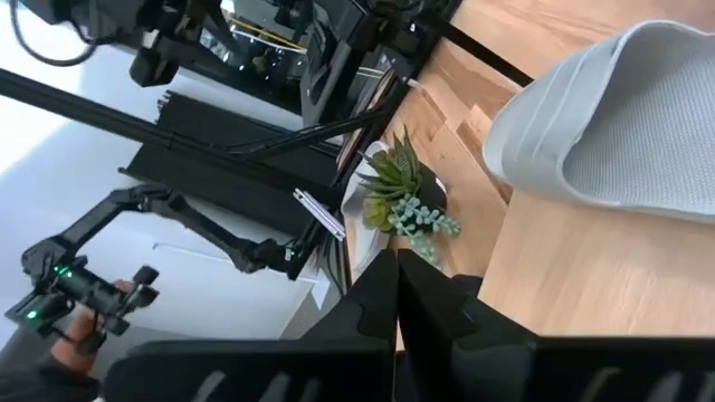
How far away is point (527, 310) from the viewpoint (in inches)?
9.85

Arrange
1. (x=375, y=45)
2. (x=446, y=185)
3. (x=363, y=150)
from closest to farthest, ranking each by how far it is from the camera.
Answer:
(x=446, y=185) → (x=375, y=45) → (x=363, y=150)

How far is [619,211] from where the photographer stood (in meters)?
0.21

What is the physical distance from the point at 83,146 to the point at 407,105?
343.7cm

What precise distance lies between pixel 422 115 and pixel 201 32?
1.137ft

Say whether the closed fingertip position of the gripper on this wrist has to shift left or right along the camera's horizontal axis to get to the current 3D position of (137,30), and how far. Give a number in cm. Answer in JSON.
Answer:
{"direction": "left", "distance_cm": 27.3}

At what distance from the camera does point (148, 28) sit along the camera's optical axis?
40.9cm

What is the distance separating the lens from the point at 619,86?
206 mm

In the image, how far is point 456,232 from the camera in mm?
425

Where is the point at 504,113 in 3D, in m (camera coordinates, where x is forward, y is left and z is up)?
(0.293, -0.114, 0.072)

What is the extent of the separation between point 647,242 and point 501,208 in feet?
0.58

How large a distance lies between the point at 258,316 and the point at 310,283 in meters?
0.67

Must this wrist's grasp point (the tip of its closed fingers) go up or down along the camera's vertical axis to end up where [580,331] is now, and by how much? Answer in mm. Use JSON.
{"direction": "down", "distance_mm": 58}

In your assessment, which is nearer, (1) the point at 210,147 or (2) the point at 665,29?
(2) the point at 665,29

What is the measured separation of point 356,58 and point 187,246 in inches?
107.59

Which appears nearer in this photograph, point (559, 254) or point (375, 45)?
point (559, 254)

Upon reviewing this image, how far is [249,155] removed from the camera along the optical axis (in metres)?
0.73

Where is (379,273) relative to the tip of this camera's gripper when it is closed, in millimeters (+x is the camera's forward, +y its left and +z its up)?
(-23, 7, 2)

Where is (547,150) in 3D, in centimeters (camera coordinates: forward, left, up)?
(19.6, -10.0, 2.8)

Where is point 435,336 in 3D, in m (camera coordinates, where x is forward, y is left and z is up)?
(0.065, -0.013, -0.024)

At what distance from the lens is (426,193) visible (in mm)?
425

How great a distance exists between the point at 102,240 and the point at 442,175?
3.30 metres

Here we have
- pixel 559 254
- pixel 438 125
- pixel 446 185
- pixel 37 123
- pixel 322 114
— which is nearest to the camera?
pixel 559 254

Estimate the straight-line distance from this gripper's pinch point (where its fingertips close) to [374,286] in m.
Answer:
0.03

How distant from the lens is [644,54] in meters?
0.18

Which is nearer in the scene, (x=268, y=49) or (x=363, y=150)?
(x=363, y=150)

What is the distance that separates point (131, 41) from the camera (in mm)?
423
